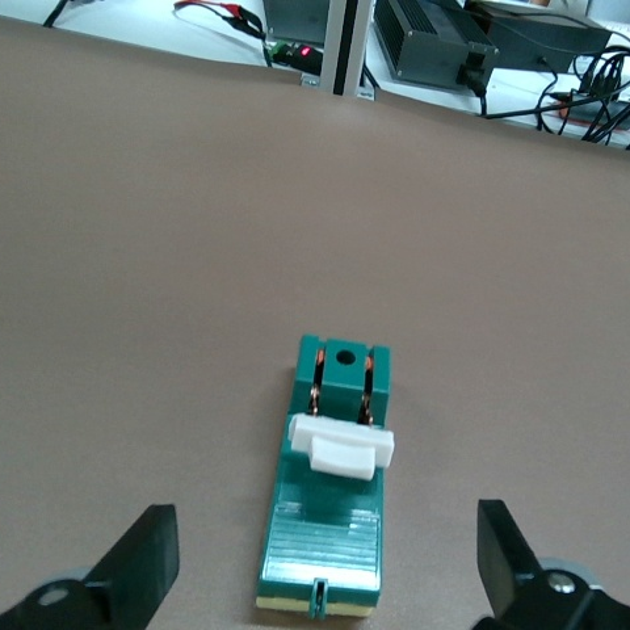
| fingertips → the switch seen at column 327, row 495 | 0.025 m |
